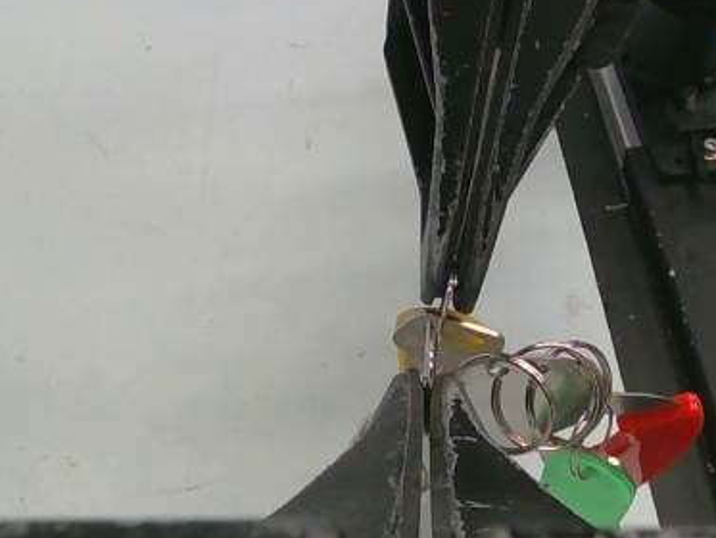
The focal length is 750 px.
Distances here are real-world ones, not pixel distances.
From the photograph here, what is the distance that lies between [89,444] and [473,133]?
0.309 m

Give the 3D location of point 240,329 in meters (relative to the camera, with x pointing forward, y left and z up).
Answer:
(0.422, 0.064, -0.034)

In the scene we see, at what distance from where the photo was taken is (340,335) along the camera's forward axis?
0.412 meters

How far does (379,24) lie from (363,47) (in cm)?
2.9

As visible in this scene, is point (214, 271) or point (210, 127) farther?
point (210, 127)

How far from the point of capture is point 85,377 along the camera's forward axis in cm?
41.4

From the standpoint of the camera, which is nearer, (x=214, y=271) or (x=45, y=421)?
(x=45, y=421)

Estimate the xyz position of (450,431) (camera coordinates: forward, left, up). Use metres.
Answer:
(0.109, -0.014, -0.024)

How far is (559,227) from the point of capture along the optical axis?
1.441ft

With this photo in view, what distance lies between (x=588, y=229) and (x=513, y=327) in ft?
0.291

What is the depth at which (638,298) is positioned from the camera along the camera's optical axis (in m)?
0.411

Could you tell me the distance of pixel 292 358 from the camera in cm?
40.7

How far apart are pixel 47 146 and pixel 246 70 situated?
14.4cm

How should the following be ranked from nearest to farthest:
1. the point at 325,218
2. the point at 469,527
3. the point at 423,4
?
1. the point at 469,527
2. the point at 423,4
3. the point at 325,218

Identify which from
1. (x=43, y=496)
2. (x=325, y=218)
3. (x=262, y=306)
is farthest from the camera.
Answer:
(x=325, y=218)

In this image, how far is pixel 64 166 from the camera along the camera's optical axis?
512 mm

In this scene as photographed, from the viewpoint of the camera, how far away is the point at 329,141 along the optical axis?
502 millimetres

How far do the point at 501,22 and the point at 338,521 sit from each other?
105 millimetres

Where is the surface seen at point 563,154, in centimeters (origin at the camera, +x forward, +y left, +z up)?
(48.1, -13.4, 7.4)

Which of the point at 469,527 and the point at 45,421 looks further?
the point at 45,421

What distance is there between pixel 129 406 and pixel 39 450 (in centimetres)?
4.7

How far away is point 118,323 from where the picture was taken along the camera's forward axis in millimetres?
433

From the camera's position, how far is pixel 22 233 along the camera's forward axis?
0.481 m
